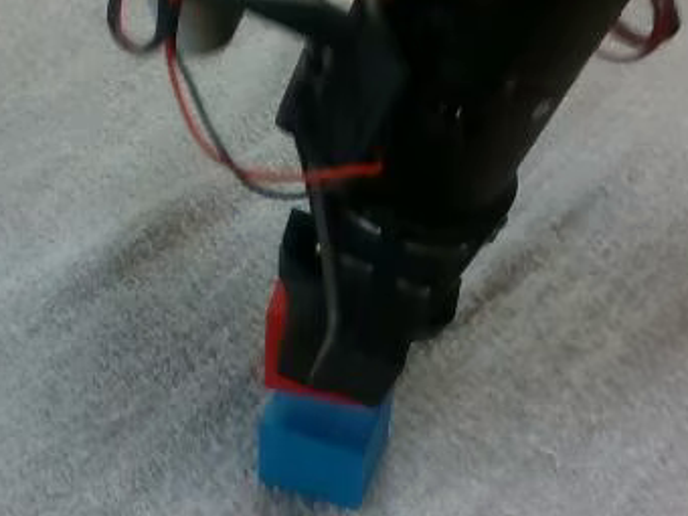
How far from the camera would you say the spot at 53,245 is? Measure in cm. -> About 50.0 centimeters
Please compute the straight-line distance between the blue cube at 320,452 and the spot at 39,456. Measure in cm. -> About 10.5 centimeters
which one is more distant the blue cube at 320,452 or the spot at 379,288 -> The blue cube at 320,452
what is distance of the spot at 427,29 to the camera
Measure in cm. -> About 26.3 centimeters
